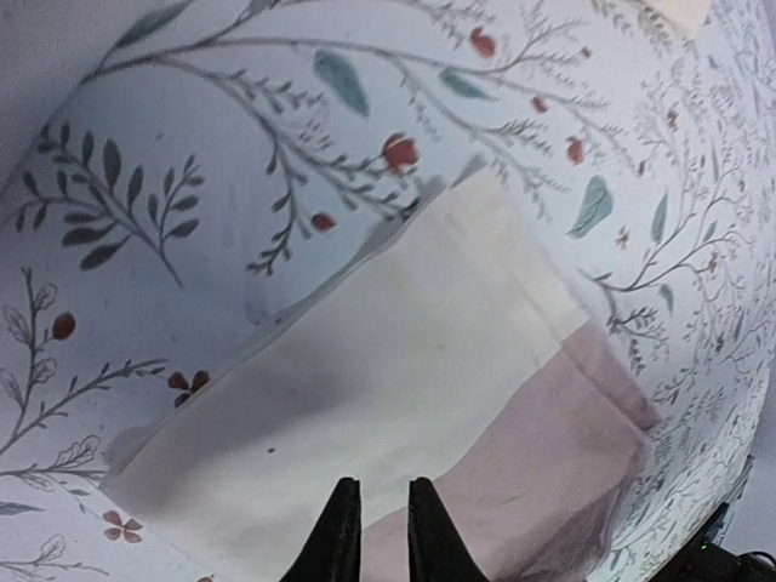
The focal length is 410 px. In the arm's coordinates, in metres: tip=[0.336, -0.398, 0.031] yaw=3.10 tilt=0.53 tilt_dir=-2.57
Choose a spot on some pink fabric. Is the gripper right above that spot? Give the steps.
Pink fabric: at (531, 496)
Going straight down, the gripper lands at: (345, 443)
Gap right in the picture ≈ 0.083 m
Gap up in the picture ≈ -0.051 m
Picture right, in the arm's axes = (cos(yaw), sin(yaw)) = (cos(3.10), sin(3.10)) = (-0.999, 0.042)
Picture up, in the arm's axes = (-sin(yaw), cos(yaw)) = (-0.042, -0.999)
Move = gap right × picture right + gap up × picture up = 0.083 × (-0.999, 0.042) + (-0.051) × (-0.042, -0.999) = (-0.081, 0.054) m
Target = tip + move = (0.336, -0.398) + (-0.081, 0.054) = (0.255, -0.344) m
Length of the move = √((-0.081)² + 0.054²) = 0.097 m
Lined up (within 0.02 m)? 0.097 ≥ 0.02, so no
